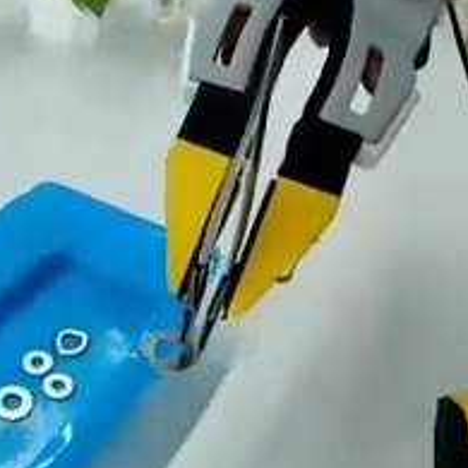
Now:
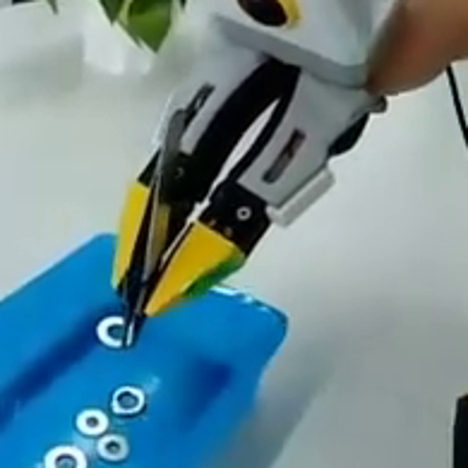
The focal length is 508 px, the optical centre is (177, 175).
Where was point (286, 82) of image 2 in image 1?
moved
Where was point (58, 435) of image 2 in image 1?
[4, 376]
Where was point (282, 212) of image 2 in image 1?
moved
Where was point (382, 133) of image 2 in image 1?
hidden
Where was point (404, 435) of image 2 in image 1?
[345, 371]
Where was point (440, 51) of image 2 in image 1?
moved
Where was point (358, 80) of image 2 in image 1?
moved
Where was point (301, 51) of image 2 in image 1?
moved
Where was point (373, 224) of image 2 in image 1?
hidden
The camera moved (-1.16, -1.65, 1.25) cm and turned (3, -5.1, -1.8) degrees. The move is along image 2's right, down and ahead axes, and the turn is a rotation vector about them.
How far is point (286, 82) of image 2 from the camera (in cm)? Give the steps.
Match in image 1: it moved, so can't triangulate
Estimated depth ≈ 23.9 cm
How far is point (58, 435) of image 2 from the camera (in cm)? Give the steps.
Match in image 1: (4, 376)
Lens distortion: too large to triangulate
Estimated depth ≈ 22.5 cm
